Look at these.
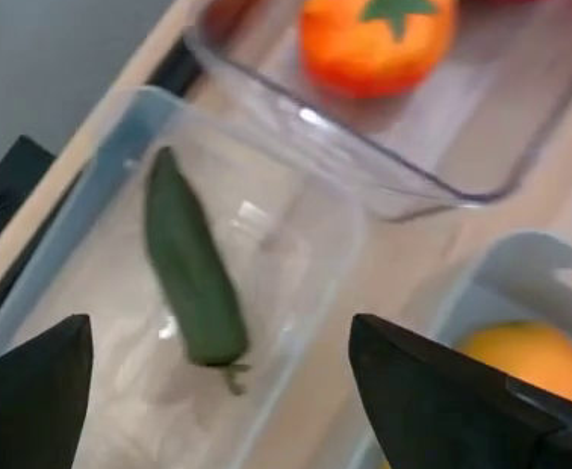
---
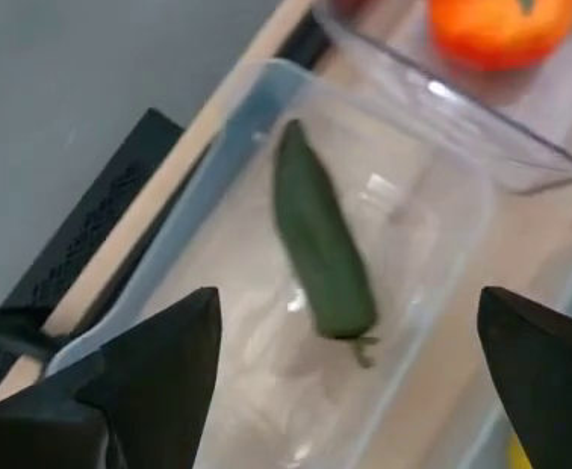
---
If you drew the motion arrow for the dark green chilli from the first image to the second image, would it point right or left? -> Right.
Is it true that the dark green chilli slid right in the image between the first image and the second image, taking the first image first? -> Yes.
